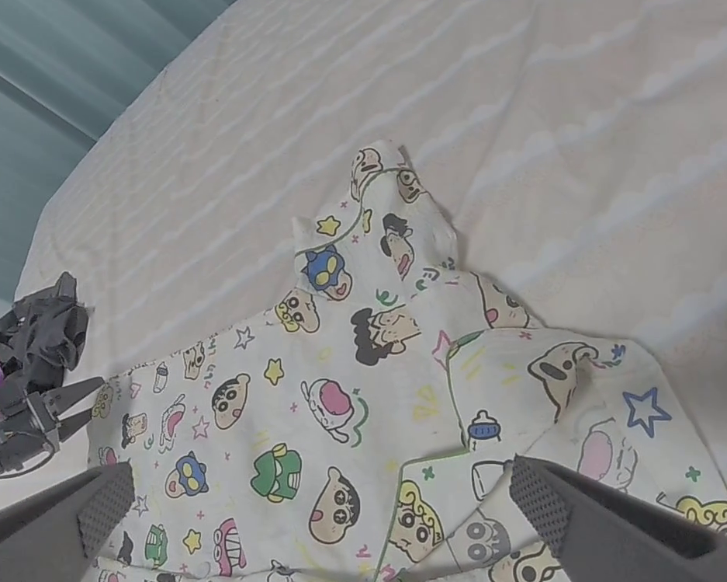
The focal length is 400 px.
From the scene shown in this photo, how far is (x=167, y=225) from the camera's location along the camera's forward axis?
56.8 centimetres

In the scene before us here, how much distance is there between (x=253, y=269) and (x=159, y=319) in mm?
175

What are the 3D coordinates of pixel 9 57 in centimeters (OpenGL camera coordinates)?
(-129.6, 86.9, -99.9)

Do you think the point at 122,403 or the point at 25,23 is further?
the point at 25,23

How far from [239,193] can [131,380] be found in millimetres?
278

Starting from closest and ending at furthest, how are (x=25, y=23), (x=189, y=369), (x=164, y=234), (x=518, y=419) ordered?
(x=518, y=419)
(x=189, y=369)
(x=164, y=234)
(x=25, y=23)

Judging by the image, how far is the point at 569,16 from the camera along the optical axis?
30.9 cm

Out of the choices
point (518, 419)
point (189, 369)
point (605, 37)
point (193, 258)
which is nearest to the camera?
point (518, 419)

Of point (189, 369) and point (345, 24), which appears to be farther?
point (345, 24)

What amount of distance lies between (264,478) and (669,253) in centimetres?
32.6

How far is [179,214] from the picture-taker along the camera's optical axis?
561 millimetres

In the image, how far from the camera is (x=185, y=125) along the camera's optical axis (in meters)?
0.698

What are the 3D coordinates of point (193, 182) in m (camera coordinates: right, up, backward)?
(-0.262, 0.169, -0.576)

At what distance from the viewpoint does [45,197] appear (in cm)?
154.1

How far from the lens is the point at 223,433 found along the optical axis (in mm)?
329

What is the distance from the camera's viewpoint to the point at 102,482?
2.83 inches

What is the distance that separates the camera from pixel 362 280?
32.5 centimetres

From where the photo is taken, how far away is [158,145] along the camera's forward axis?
74.4cm

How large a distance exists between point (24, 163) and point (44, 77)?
464 millimetres

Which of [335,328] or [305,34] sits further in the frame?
[305,34]

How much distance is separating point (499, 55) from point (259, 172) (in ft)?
1.004

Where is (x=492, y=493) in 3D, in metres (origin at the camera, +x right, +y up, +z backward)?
(0.077, -0.117, -0.219)

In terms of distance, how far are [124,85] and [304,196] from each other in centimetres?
140.1
